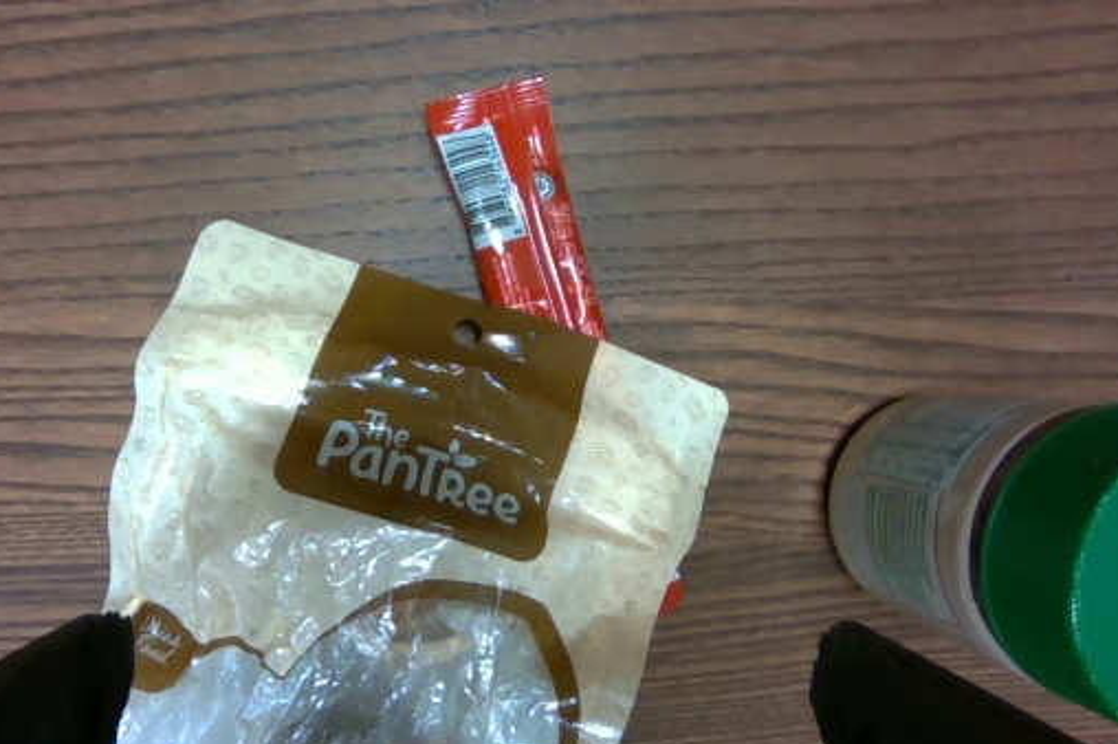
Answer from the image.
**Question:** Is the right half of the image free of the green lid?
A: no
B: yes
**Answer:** A

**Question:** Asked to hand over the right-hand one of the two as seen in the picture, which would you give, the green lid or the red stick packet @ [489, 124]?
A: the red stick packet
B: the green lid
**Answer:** B

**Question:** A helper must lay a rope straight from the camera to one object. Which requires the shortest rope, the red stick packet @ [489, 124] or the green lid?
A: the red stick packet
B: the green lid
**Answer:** B

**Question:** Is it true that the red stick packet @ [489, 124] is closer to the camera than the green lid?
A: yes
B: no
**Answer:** B

